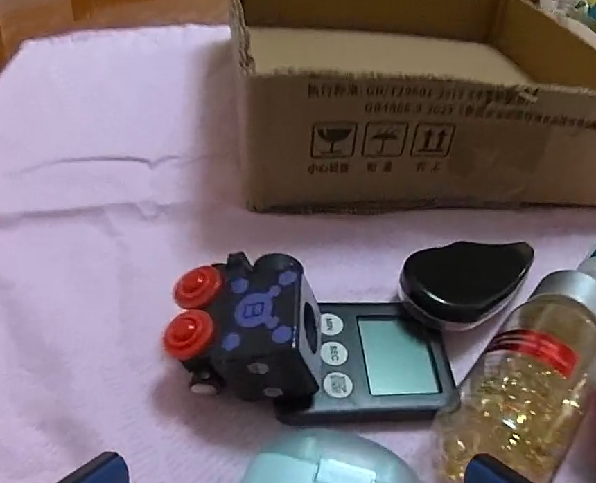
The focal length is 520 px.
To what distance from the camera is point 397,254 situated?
0.787 ft

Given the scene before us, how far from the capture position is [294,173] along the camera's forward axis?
0.783ft

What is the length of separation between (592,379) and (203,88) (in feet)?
0.980

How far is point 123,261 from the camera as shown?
0.225 meters

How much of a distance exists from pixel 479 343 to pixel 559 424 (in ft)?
0.209

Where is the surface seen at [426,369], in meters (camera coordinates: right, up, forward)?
(0.049, -0.048, 0.188)

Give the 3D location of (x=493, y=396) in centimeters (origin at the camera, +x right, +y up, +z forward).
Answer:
(6.2, -4.7, 15.0)

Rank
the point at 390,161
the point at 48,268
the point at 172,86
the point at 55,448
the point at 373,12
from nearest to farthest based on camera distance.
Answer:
the point at 55,448, the point at 48,268, the point at 390,161, the point at 172,86, the point at 373,12

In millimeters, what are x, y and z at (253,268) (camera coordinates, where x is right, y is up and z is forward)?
(-16, -10, 187)

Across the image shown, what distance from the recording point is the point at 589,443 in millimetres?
173

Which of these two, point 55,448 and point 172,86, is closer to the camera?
point 55,448

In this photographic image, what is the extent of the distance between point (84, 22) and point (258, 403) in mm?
457

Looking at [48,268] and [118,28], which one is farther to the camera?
[118,28]

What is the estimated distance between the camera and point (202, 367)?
0.166m

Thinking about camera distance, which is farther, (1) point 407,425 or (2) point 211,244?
(2) point 211,244

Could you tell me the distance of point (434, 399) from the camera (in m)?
0.177

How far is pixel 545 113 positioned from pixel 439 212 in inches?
3.07

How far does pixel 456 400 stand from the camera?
162 mm

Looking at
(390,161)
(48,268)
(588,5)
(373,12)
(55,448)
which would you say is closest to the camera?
(55,448)

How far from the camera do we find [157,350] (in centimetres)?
19.2

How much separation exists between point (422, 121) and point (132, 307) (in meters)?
0.151

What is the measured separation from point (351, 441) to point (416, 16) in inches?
15.64

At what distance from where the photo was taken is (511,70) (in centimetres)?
40.4
